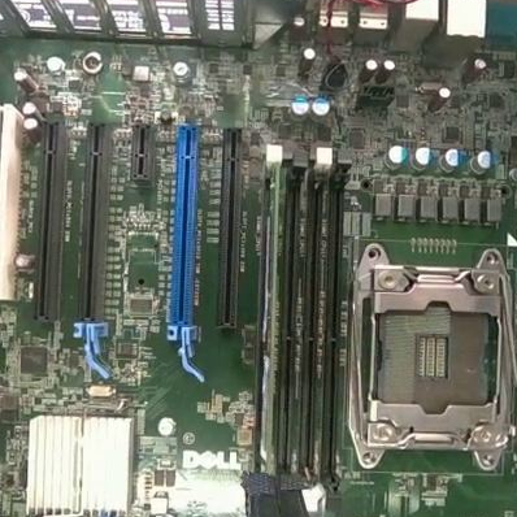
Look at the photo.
Q: teleop here, will the finned heatsink fit between the pads at 6 cm open?
A: yes
Q: From the camera, how far is the open processor socket (cm)?
A: 23.8
Q: From where this photo was taken, how far away is the finned heatsink (cm)?
A: 22.5
